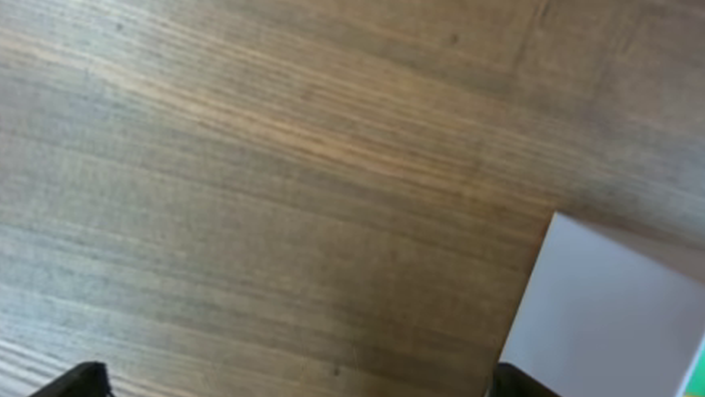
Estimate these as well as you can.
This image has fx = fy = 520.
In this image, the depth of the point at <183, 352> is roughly 22.9 centimeters.
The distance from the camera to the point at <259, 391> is 23.6 centimeters.
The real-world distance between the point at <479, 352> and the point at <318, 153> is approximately 11.6 centimeters.
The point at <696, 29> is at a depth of 22.1 centimeters.
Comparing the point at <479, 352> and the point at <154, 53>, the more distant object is the point at <479, 352>.
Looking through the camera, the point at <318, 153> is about 21.7 centimeters away.
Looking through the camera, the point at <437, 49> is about 21.3 centimeters away.
